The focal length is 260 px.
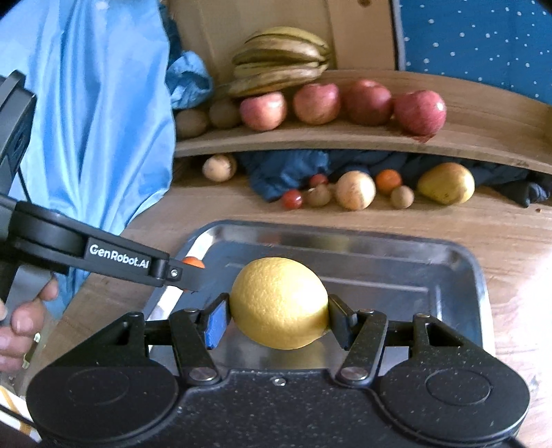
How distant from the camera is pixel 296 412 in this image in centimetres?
4.4

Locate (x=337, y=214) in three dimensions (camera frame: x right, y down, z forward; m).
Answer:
(0.068, -0.027, 0.297)

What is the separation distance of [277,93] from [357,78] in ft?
0.406

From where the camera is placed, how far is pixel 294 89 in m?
0.317

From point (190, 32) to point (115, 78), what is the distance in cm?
16.5

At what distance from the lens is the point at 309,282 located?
12.7cm

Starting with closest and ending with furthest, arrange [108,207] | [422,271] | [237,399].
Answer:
[237,399], [422,271], [108,207]

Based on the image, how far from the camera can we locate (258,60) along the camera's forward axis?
30.0cm

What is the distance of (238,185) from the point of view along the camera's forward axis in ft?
1.250

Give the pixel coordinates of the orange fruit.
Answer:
[195, 263]

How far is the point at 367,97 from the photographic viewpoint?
278 millimetres

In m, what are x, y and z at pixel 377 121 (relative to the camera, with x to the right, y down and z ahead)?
(0.128, -0.151, 0.296)

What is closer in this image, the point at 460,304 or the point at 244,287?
the point at 244,287

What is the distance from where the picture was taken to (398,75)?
0.292 m

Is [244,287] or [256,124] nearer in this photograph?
[244,287]

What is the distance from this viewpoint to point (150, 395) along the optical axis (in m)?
0.044

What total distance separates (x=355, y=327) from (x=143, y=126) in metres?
0.380
